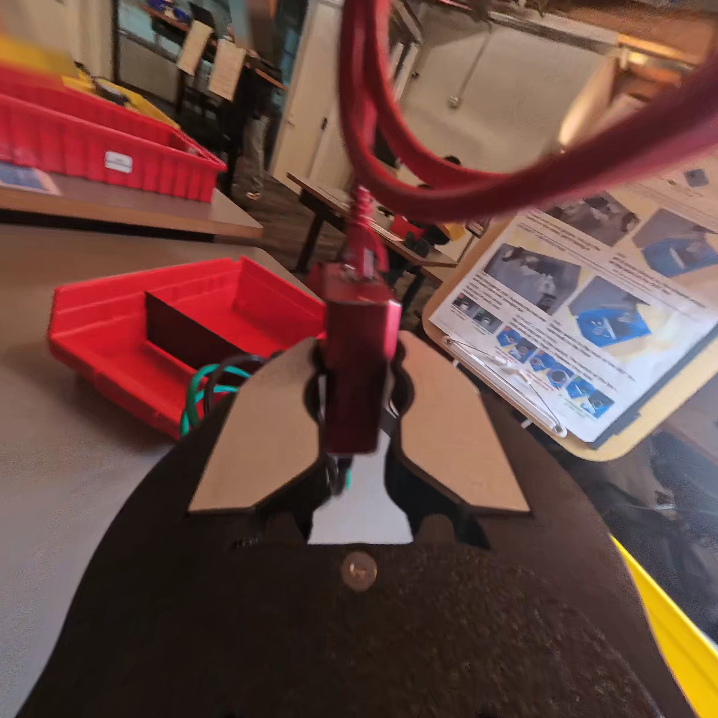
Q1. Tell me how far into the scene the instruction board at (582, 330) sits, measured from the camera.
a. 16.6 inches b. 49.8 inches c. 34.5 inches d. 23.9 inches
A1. a. 16.6 inches

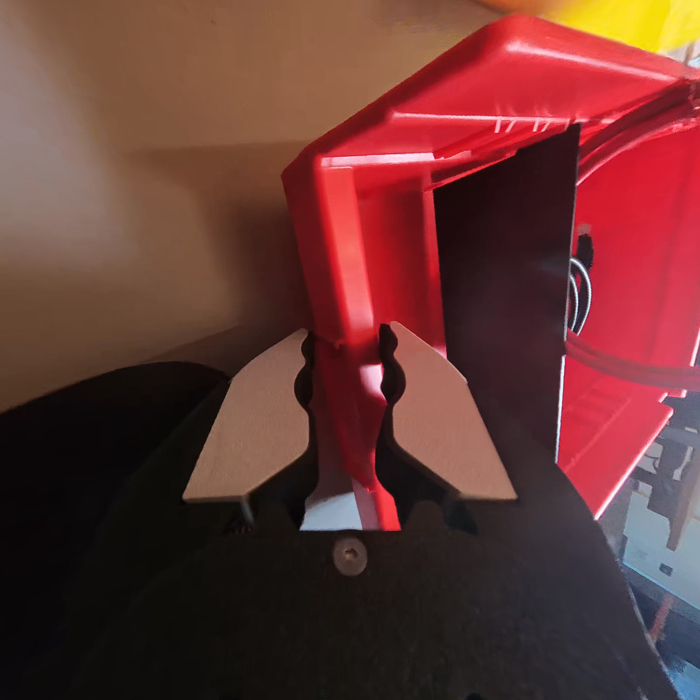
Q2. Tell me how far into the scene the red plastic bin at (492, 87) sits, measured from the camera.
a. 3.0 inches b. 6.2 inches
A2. a. 3.0 inches

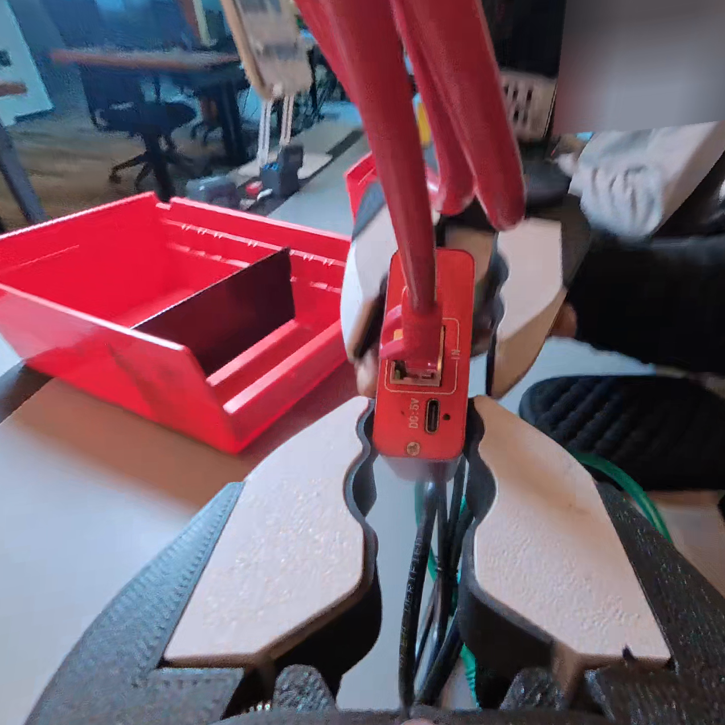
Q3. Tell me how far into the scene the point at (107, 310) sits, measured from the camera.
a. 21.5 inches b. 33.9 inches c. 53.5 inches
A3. a. 21.5 inches

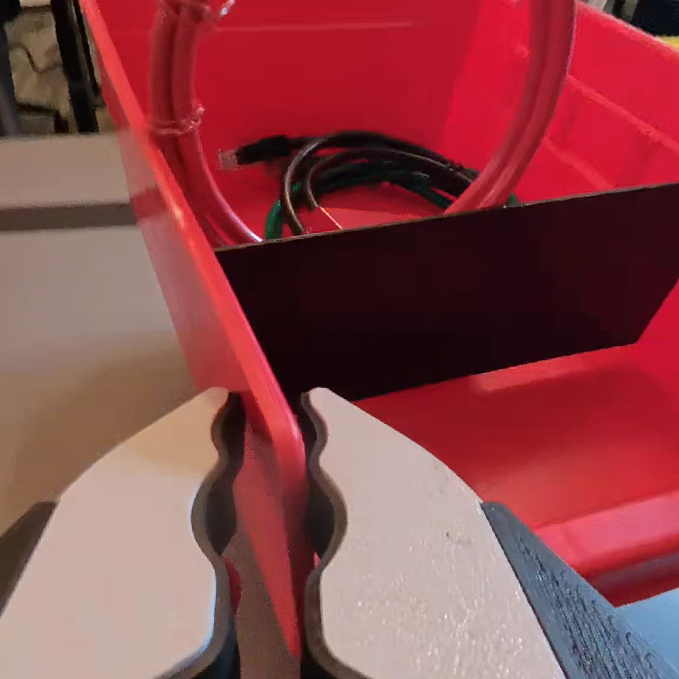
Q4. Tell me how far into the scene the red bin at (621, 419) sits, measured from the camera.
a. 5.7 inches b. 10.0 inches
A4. b. 10.0 inches

